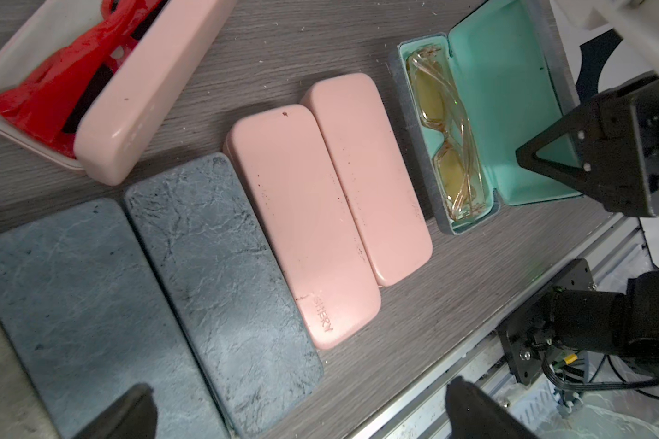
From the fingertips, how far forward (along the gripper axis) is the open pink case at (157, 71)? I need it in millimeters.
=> Depth-wise, along the approach, the open pink case at (157, 71) lies in front of the fingers by 89 millimeters.
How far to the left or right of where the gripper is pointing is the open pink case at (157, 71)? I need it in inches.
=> To line the gripper up with the open pink case at (157, 71), it needs to move 2.4 inches left.
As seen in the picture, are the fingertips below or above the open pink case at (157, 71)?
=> In the picture, the fingertips are below the open pink case at (157, 71).
